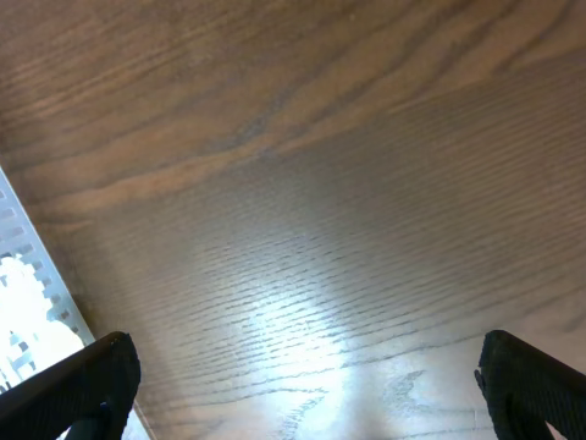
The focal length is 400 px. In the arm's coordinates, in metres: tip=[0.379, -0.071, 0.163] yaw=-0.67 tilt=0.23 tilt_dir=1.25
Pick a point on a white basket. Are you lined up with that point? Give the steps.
White basket: pixel (0, 323)
Spot straight below the gripper: (324, 216)
Gap right in the image ≈ -0.193 m
Gap up in the image ≈ -0.059 m
Image right, in the arm's axes = (cos(yaw), sin(yaw)) = (cos(-0.67), sin(-0.67)) = (0.784, -0.621)
Image up, in the arm's axes = (-sin(yaw), cos(yaw)) = (0.621, 0.784)
Move = gap right × image right + gap up × image up = -0.193 × (0.784, -0.621) + (-0.059) × (0.621, 0.784) = (-0.188, 0.074) m
Target = tip + move = (0.379, -0.071) + (-0.188, 0.074) = (0.191, 0.003) m
Distance to move = √((-0.188)² + 0.074²) = 0.202 m
Lined up (within 0.02 m)? 0.202 ≥ 0.02, so no
